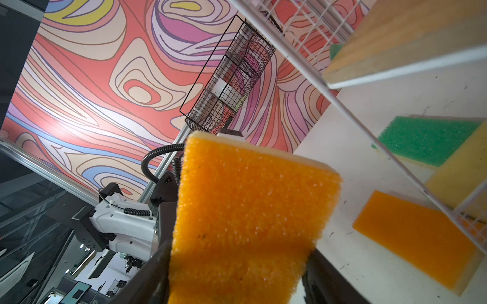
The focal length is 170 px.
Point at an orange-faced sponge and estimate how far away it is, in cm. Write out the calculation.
Position in the image: (257, 201)
Endpoints: (176, 216), (320, 236)
Apparent size = √((320 − 176)² + (236 − 216)²) = 145 px
Physical size ≈ 6.4 cm
Depth = focal length × physical size / apparent size = 170 × 6.4 / 145 = 7.5 cm
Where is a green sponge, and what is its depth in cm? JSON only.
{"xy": [423, 139], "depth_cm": 25.5}
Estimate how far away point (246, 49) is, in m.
0.568
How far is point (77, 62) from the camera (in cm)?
58.8
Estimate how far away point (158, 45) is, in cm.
59.0
